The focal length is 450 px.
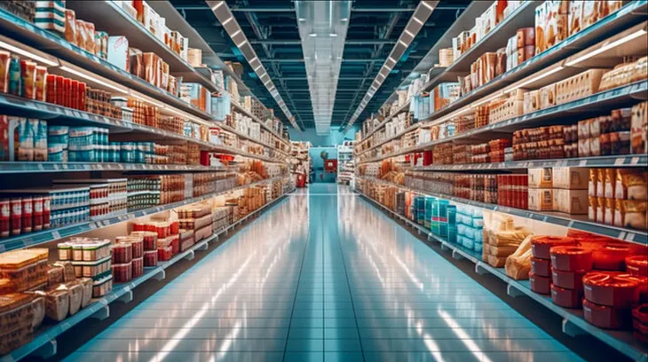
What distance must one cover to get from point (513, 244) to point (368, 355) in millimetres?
1930

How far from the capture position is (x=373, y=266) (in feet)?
16.5

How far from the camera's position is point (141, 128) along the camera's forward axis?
383cm

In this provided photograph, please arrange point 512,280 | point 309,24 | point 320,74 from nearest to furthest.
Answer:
1. point 512,280
2. point 309,24
3. point 320,74

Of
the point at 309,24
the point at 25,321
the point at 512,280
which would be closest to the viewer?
the point at 25,321

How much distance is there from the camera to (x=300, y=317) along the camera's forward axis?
334cm

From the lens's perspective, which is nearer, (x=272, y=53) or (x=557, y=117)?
(x=557, y=117)

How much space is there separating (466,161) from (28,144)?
4095mm

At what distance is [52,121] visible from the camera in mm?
3219

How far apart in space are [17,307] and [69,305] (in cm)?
44

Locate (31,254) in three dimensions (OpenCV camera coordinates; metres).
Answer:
(-1.73, 0.43, 2.67)

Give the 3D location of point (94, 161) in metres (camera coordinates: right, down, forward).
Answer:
(-1.59, -0.14, 3.12)

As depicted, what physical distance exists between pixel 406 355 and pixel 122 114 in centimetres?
274

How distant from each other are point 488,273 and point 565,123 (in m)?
1.66

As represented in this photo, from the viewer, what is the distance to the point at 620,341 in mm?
2197

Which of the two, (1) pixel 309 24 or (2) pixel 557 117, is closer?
(2) pixel 557 117

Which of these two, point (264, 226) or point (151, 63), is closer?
point (151, 63)

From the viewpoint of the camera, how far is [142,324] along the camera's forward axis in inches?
124

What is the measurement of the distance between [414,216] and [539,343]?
4868 millimetres

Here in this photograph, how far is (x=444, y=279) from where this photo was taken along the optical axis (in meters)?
4.43

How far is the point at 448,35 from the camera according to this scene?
5.76 m

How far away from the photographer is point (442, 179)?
596cm

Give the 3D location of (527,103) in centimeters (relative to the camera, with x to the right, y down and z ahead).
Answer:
(160, -61, 355)
